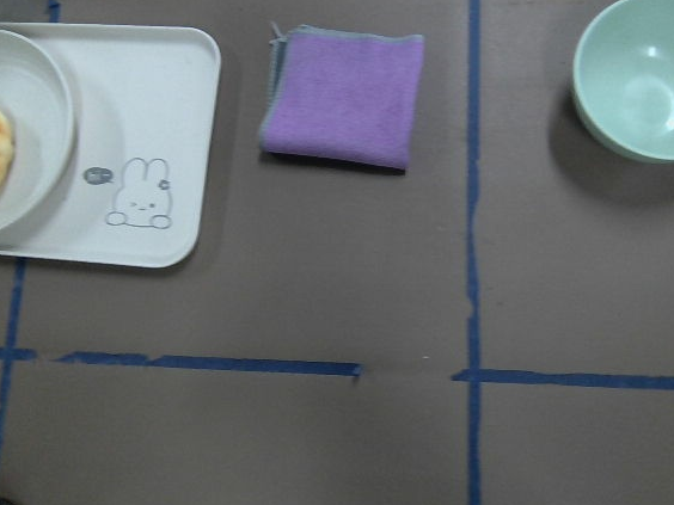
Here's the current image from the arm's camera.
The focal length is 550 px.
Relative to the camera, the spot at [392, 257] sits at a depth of 18 in.
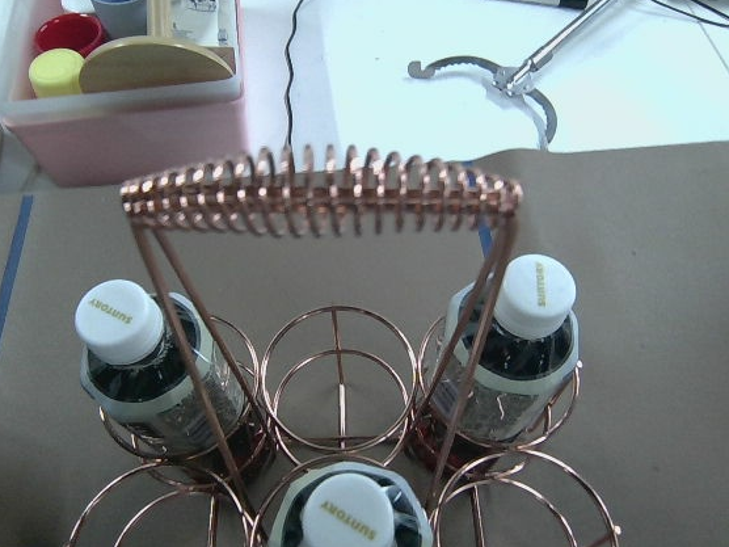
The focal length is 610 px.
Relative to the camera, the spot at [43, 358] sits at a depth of 19 in.
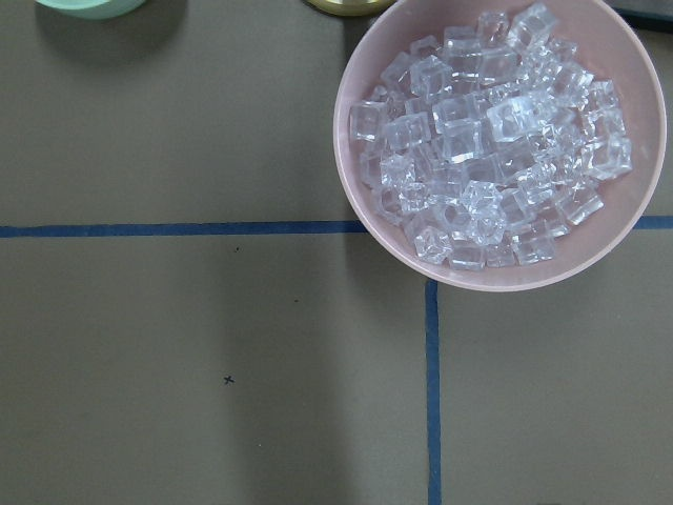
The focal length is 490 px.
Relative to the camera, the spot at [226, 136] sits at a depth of 16 in.
